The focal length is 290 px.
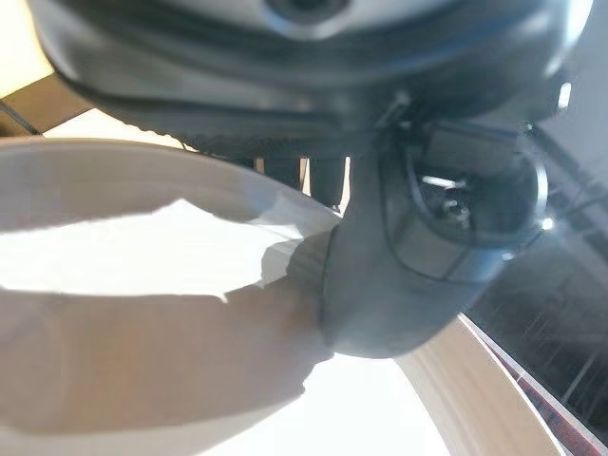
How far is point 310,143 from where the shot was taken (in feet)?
0.225

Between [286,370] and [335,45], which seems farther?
[286,370]

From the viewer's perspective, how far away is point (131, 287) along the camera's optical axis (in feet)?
0.293

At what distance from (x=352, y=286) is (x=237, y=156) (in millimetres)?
51

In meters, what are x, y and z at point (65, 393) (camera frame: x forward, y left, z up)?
(0.070, 0.061, -0.038)

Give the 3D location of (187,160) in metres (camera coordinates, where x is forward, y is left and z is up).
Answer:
(0.081, 0.036, 0.022)

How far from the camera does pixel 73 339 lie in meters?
0.075

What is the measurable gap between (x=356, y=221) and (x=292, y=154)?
2.5 centimetres

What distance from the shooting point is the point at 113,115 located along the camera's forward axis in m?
0.071

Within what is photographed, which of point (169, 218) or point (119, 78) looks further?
point (169, 218)

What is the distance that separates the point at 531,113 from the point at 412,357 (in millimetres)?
79

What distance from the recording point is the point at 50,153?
0.071 metres

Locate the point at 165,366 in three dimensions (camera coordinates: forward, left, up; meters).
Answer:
(0.085, 0.044, -0.037)

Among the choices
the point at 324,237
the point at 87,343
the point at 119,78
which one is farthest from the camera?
the point at 324,237

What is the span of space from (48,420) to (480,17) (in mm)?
127

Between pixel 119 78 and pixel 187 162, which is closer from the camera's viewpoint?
pixel 119 78

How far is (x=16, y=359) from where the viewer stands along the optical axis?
2.63 inches

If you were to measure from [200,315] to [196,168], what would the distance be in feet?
0.164

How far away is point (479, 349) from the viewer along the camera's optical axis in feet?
0.337

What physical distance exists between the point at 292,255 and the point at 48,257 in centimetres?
7.2

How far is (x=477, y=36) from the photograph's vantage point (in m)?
0.058

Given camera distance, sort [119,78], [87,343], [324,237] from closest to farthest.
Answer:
[119,78], [87,343], [324,237]

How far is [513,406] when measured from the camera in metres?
0.099
